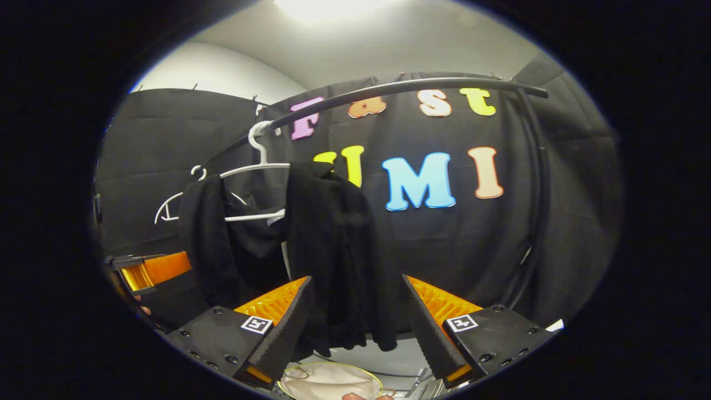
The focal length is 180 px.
### how far away is the point at (482, 100) from the camera in this shot
That's 71cm.

### Determine the distance from the point at (464, 150) to the point at (395, 163).
My estimate is 37cm.

### If you measured from the camera, how much farther would the point at (395, 163) be than the point at (331, 230)?
Looks like 55cm.

